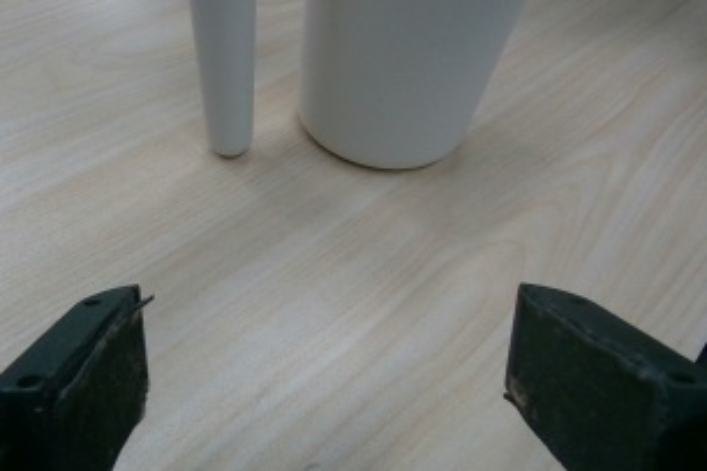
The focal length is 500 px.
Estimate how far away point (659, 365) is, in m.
0.067
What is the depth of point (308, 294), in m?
0.156
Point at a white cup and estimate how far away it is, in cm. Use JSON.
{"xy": [398, 54], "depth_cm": 15.7}
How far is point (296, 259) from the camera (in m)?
0.165
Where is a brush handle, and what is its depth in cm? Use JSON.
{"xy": [236, 47], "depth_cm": 15.6}
